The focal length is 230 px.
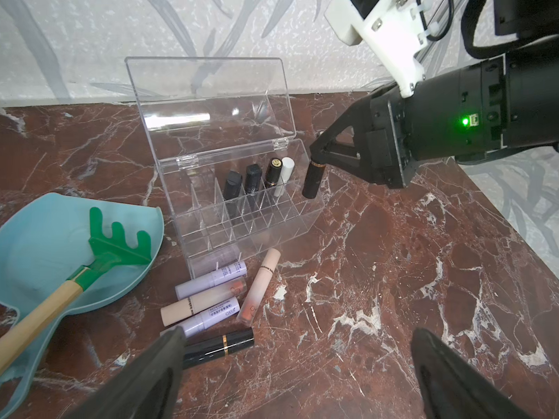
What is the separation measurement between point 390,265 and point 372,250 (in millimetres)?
36

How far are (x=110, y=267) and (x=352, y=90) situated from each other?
65.5cm

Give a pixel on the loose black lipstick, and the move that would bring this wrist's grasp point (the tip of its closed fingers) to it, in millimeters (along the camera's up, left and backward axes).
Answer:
(219, 350), offset (-87, 68, -154)

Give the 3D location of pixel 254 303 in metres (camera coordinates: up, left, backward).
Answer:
(-0.105, 0.028, -0.282)

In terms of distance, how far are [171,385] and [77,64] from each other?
479 millimetres

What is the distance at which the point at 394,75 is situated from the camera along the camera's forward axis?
0.164m

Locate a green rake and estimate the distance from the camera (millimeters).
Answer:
(118, 242), 279 millimeters

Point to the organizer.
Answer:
[249, 232]

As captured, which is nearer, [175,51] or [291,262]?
[291,262]

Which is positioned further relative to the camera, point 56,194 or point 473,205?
point 473,205

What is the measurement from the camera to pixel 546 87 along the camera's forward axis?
0.386ft

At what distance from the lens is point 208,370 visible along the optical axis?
0.253 metres

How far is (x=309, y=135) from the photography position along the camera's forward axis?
48.5 cm

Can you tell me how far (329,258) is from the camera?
352mm

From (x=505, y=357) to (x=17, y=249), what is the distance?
647 millimetres

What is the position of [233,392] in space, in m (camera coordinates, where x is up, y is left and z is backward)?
(-0.178, 0.046, -0.249)

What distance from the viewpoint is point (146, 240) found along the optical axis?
0.270m

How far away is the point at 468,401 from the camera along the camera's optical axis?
0.060 metres

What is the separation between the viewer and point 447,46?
1.952ft

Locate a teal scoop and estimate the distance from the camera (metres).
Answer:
[52, 246], 0.277 metres
